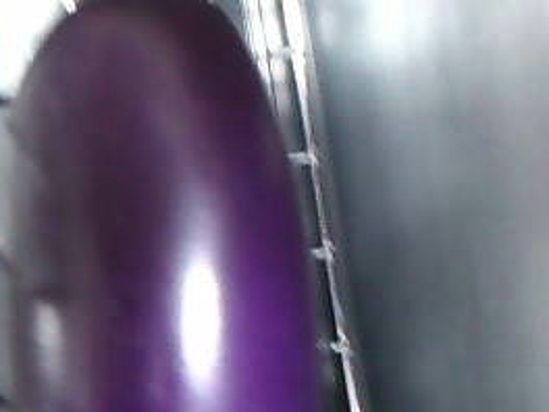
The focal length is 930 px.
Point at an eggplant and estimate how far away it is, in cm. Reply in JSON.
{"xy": [163, 402], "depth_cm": 11.0}
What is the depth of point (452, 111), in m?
0.269
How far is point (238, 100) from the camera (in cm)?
11.2
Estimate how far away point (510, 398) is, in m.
0.284
